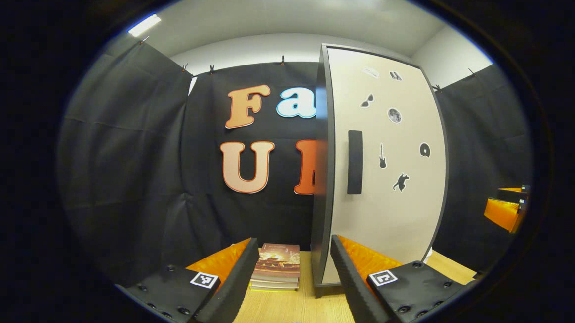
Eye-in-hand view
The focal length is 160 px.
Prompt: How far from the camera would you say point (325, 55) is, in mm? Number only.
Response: 358

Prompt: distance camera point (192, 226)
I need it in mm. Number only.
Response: 797

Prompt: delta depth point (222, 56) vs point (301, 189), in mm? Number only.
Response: 151

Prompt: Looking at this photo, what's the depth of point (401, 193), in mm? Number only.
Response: 307

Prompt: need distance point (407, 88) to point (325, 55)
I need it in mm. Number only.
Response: 264

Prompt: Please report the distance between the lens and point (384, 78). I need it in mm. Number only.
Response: 332

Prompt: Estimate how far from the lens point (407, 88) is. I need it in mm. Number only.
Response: 321

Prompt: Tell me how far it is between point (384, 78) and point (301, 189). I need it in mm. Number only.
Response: 649

